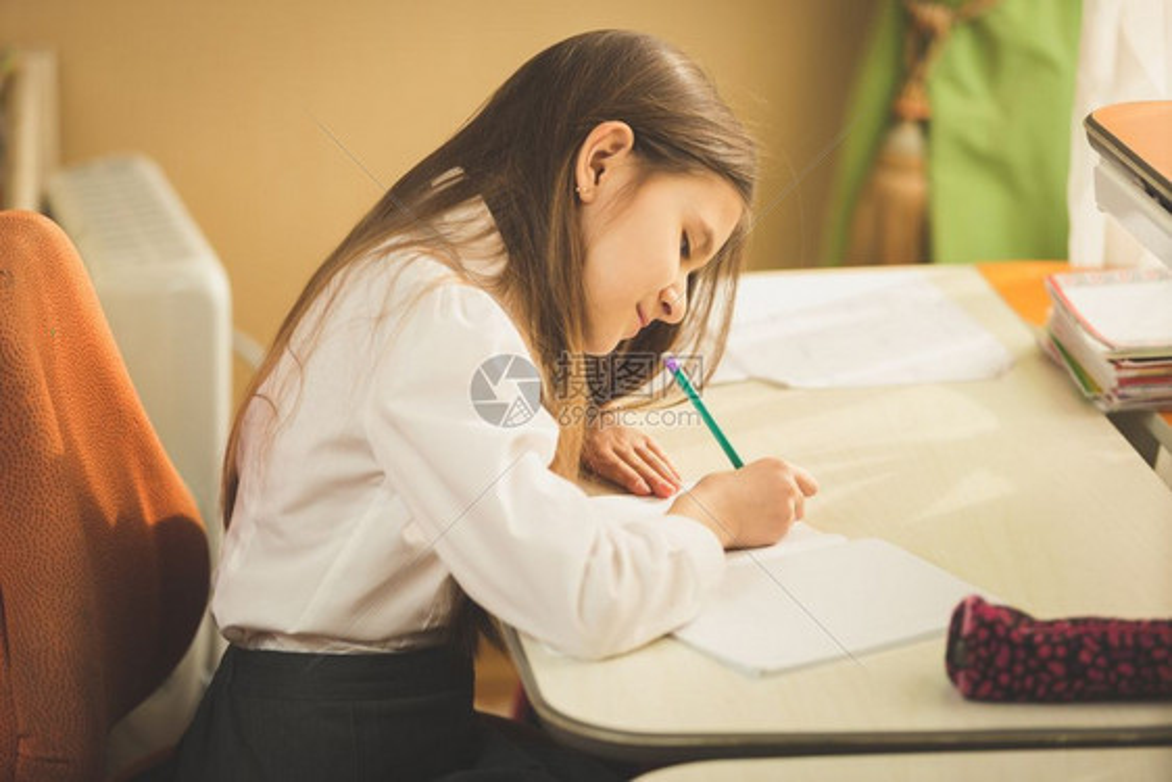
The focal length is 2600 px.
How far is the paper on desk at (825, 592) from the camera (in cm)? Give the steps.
Endpoints: (675, 637), (953, 575)
True size: about 19.1 cm
Apparent size = sqrt((953 - 675)^2 + (637 - 575)^2) = 285 px
Depth = focal length * true size / apparent size = 2600 * 19.1 / 285 = 174.2 cm
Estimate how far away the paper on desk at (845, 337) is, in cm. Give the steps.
Endpoints: (724, 354), (1011, 354)
True size: about 24.6 cm
Apparent size = 1011 - 724 = 287 px
Depth = focal length * true size / apparent size = 2600 * 24.6 / 287 = 222.9 cm
